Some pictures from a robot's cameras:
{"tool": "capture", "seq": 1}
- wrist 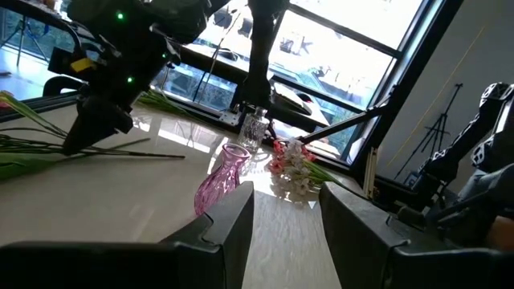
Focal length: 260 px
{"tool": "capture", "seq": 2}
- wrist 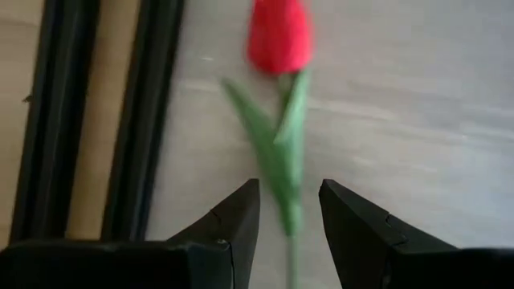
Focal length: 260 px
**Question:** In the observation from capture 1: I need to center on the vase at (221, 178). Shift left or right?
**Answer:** left

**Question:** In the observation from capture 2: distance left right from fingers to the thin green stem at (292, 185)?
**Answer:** right: 0.9 cm

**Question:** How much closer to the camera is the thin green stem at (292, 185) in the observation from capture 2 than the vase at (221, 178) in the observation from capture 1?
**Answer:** 22.5 cm

